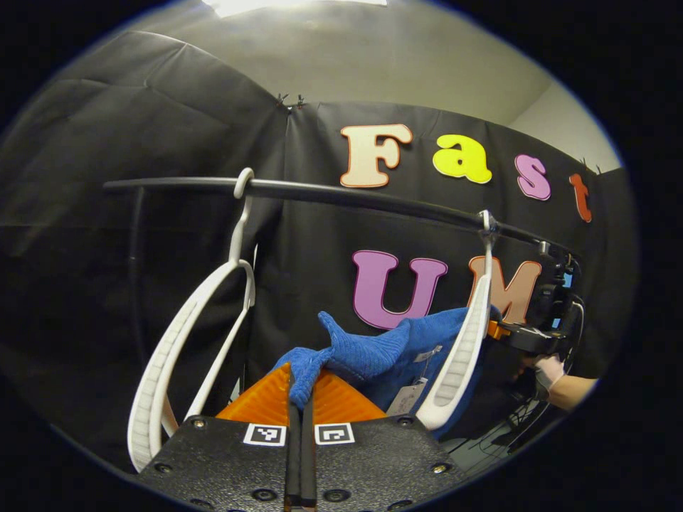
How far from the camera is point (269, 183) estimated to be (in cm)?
17.1

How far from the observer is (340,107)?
0.772 metres

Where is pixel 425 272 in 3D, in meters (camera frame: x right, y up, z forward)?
(0.257, -0.053, 0.662)

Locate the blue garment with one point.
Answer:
(376, 353)

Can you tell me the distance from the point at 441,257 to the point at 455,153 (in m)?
0.426

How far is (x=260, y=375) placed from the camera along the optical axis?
747 millimetres

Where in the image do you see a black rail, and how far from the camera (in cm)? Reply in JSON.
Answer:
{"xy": [343, 195], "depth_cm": 18.6}

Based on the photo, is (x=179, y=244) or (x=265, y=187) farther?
(x=179, y=244)

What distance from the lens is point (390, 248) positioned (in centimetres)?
69.8

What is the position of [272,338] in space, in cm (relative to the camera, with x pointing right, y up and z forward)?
(-24.0, -34.1, 74.1)

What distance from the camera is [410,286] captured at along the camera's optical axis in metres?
0.680

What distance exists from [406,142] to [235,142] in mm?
575

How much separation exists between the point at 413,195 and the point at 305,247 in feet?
1.327

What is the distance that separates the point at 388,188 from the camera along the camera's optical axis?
0.708m

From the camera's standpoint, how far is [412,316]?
671 mm

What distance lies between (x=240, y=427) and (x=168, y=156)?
1.813 feet

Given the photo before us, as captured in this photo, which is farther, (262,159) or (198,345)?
(262,159)

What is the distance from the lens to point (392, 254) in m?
0.696

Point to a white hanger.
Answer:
(463, 348)

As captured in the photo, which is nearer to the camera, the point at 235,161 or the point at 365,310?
the point at 235,161
